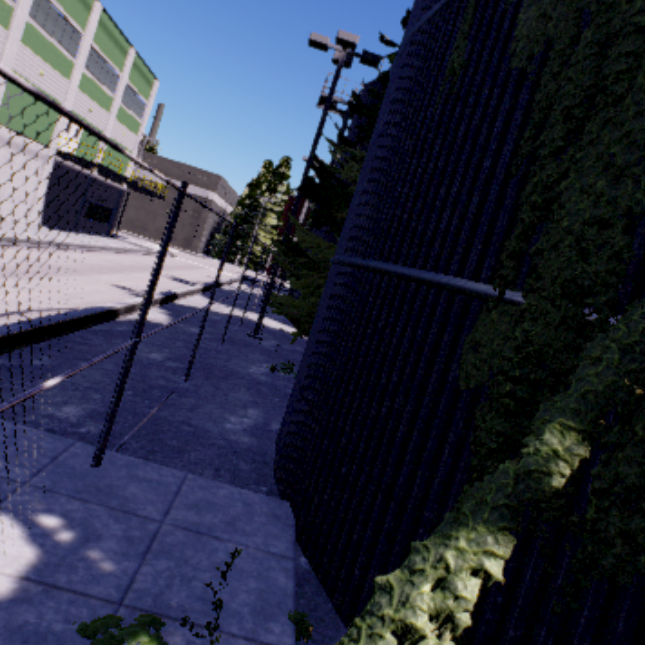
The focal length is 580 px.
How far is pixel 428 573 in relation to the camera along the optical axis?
2.72 metres

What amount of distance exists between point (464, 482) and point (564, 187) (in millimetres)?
2169

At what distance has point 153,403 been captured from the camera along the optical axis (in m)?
9.15

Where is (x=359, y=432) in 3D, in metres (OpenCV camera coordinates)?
(0.35, 1.00, 5.51)

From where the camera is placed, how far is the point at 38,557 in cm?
434

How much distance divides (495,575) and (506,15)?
4560 millimetres

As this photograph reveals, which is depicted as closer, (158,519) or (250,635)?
(250,635)

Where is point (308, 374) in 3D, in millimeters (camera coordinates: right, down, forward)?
(-163, 626, 7454)

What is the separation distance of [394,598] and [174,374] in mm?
9178

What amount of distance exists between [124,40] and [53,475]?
45.1m

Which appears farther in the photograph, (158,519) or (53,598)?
(158,519)

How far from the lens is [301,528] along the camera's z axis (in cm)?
612

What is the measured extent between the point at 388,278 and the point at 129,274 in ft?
78.8

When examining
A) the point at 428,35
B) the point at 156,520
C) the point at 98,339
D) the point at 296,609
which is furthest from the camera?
the point at 98,339

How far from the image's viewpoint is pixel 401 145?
6.34 meters

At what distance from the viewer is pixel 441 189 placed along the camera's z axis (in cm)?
523

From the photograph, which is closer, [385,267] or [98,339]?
[385,267]

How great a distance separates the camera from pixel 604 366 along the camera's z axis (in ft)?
10.1

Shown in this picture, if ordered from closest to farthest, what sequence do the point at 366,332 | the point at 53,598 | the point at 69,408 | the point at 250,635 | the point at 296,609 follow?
the point at 53,598 → the point at 250,635 → the point at 296,609 → the point at 366,332 → the point at 69,408

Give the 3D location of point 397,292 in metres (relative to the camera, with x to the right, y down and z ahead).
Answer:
(0.72, -0.30, 5.50)

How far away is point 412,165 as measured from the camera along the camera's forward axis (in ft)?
19.2

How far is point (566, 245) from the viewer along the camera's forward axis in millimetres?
3659

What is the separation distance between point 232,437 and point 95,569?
4323mm
